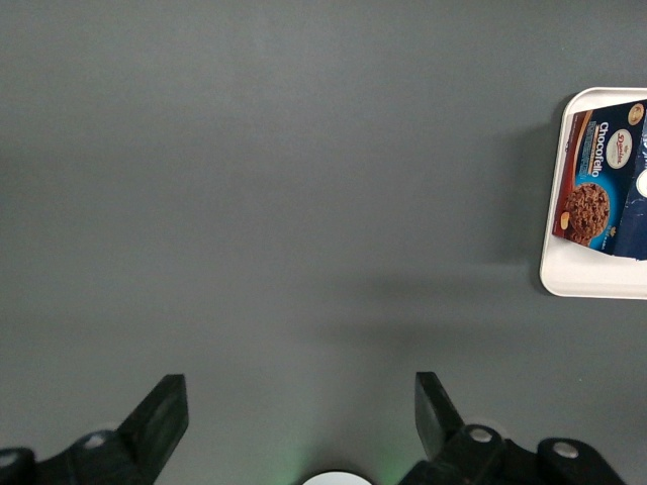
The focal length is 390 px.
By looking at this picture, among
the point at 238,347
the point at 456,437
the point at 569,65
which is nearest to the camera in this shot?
the point at 456,437

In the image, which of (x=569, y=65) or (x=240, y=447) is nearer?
(x=569, y=65)

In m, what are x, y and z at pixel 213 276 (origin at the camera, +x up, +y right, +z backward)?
(-0.042, -0.164, -0.571)

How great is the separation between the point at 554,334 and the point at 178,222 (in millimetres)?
568

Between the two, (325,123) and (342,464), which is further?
(342,464)

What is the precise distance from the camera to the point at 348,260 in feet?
1.829

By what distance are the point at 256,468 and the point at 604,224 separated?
0.619m

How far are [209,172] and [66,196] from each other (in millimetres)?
208

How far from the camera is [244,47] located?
1.594 feet

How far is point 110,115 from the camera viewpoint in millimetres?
511

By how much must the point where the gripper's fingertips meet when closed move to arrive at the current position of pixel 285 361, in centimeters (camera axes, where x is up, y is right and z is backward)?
(-12.2, -5.1, -44.0)

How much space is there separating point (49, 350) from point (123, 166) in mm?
324

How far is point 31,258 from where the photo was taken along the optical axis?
569 mm

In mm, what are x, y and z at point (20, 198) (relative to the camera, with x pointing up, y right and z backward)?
(69, -427, -544)

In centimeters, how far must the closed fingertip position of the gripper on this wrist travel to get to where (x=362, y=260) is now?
40.0

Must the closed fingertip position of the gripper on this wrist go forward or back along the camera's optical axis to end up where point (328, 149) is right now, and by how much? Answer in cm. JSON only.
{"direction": "forward", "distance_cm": 35.2}

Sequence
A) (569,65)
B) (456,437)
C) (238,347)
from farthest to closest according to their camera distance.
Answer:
(238,347), (569,65), (456,437)

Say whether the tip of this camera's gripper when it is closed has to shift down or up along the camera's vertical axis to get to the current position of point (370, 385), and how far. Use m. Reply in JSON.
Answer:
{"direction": "down", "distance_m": 0.162}

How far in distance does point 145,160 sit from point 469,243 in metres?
0.457

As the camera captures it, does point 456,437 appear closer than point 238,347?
Yes

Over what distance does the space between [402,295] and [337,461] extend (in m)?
0.308

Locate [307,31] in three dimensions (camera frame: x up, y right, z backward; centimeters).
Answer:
(26.5, -2.3, -47.9)

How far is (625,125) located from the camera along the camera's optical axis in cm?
39.9

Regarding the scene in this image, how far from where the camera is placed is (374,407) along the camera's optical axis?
0.618m

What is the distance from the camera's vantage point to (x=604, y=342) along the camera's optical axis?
0.573 meters

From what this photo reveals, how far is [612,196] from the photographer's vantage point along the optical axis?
1.344 ft

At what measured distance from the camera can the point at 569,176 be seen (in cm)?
48.7
